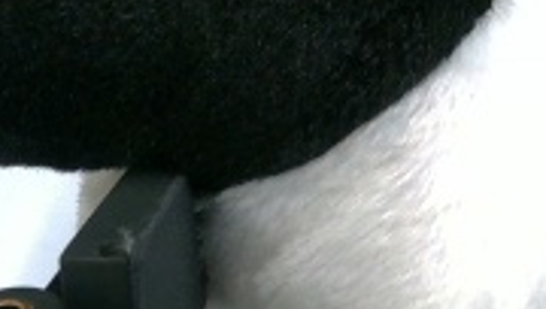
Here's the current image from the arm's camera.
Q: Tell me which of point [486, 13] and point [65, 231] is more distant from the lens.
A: Point [65, 231].
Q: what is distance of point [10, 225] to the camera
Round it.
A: Approx. 28 cm.
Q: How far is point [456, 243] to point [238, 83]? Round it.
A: Approx. 4 cm.
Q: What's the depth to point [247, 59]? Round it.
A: Approx. 9 cm.
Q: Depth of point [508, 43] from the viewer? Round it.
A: Approx. 10 cm.
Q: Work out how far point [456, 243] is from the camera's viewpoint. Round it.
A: Approx. 8 cm.
